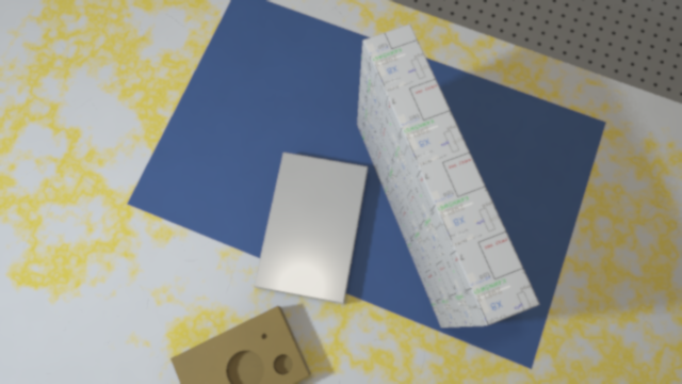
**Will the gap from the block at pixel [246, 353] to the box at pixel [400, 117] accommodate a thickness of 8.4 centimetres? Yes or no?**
yes

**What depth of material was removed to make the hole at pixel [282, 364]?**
approx. 1.2 centimetres

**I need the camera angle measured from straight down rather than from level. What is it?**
approx. 14°

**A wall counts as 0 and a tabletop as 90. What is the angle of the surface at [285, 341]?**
approx. 90°

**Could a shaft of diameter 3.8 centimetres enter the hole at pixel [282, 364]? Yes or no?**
no

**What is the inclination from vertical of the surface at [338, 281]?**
approx. 90°

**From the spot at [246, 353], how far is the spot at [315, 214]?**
approx. 14.3 centimetres

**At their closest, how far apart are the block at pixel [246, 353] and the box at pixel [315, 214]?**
approx. 1.3 centimetres

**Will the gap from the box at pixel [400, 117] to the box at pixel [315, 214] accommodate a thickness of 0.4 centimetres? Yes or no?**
yes

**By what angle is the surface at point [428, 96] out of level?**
approx. 0°

